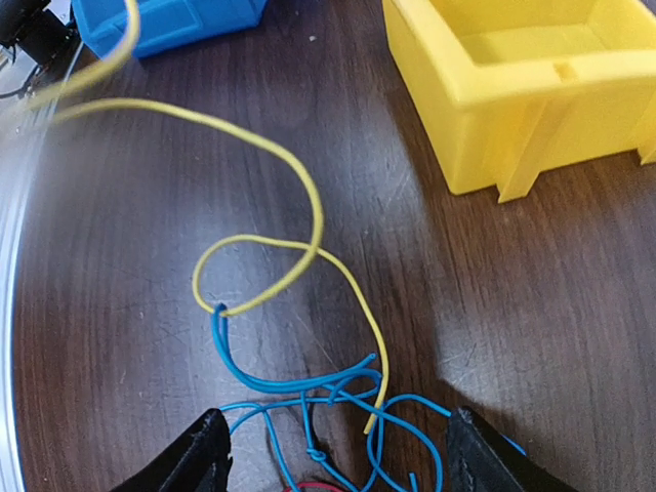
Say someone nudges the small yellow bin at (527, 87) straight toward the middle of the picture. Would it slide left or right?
left
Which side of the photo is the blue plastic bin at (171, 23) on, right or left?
left
